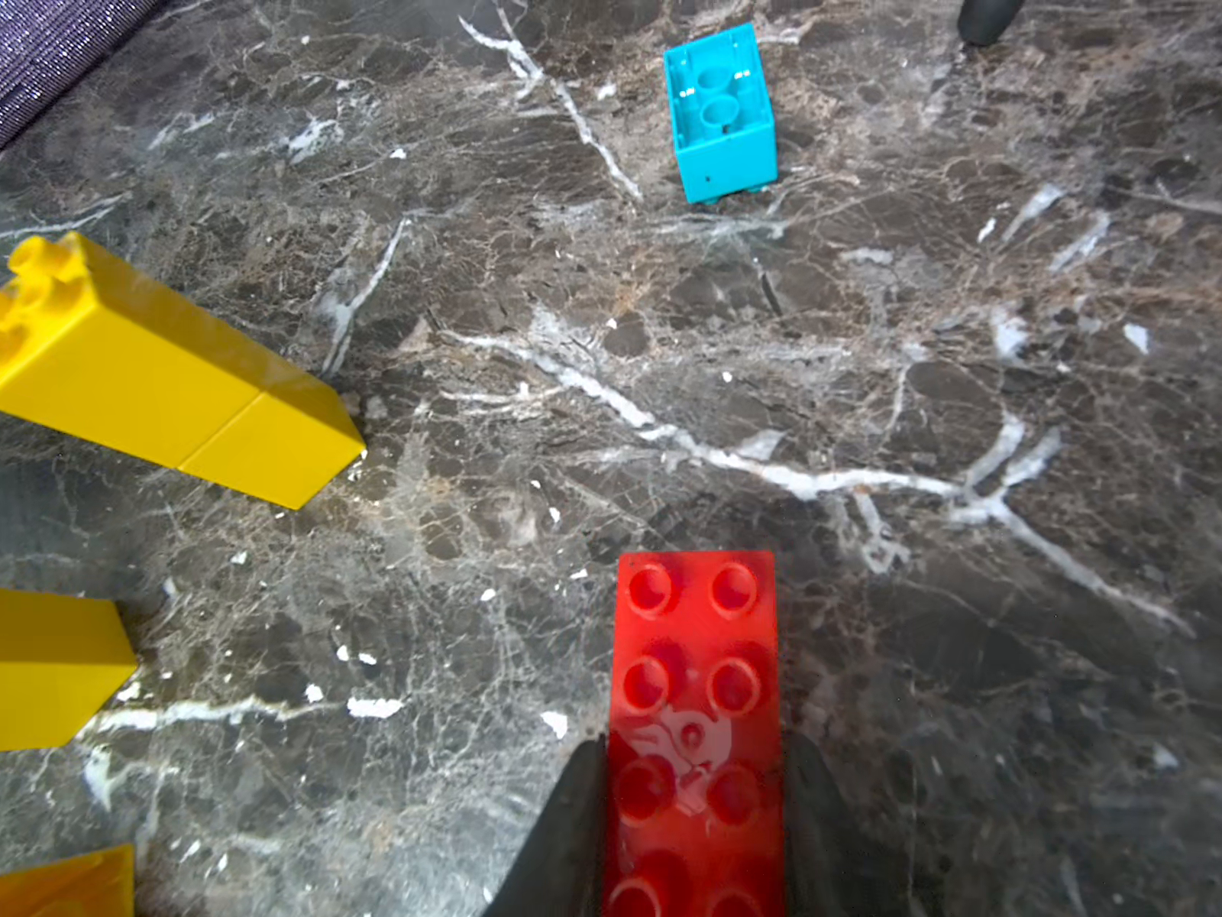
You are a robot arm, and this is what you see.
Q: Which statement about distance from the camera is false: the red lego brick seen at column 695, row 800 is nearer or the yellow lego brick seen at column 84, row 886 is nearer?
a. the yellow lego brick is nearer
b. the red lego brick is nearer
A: a
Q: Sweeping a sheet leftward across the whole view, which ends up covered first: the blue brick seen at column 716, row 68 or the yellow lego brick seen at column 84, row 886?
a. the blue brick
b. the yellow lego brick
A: a
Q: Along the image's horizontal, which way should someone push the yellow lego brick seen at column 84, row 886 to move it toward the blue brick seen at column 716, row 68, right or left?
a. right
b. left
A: a
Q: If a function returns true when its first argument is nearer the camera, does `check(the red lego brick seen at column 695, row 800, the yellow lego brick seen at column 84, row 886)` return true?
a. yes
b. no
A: a
